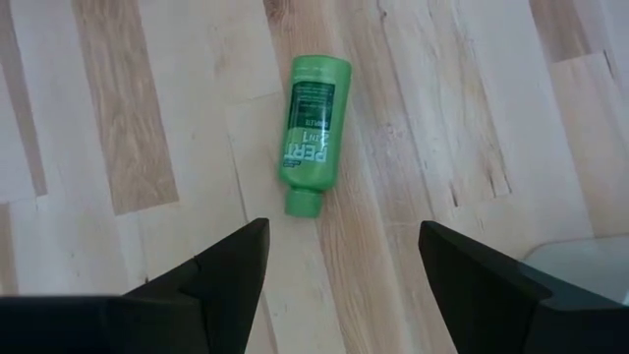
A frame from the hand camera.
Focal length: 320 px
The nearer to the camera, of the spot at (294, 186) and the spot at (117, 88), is the spot at (294, 186).
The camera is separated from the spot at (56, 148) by 0.226 meters.
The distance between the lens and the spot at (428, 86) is 0.216 meters.
